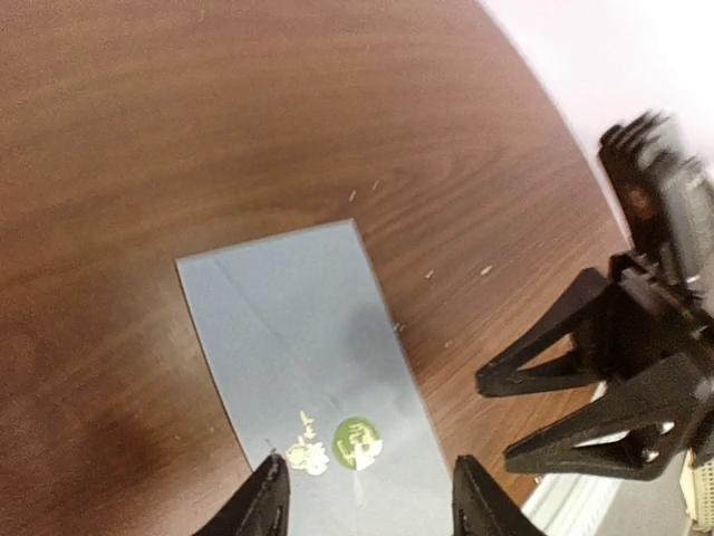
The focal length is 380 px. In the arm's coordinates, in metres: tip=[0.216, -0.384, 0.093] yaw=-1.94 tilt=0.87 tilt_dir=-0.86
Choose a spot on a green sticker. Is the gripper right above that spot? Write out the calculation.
Green sticker: pixel (358, 441)
Where the gripper would land: (276, 436)
Offset right in the picture ≈ 0.046 m
Offset up in the picture ≈ -0.003 m
Picture right, in the arm's axes = (cos(yaw), sin(yaw)) = (cos(-1.94), sin(-1.94)) = (-0.361, -0.933)
Picture up, in the arm's axes = (-sin(yaw), cos(yaw)) = (0.933, -0.361)
Move = offset right × picture right + offset up × picture up = 0.046 × (-0.361, -0.933) + (-0.003) × (0.933, -0.361) = (-0.019, -0.042) m
Target = tip + move = (0.216, -0.384) + (-0.019, -0.042) = (0.197, -0.426) m
Length of the move = √((-0.019)² + (-0.042)²) = 0.046 m
Lined up (within 0.02 m)? 0.046 ≥ 0.02, so no
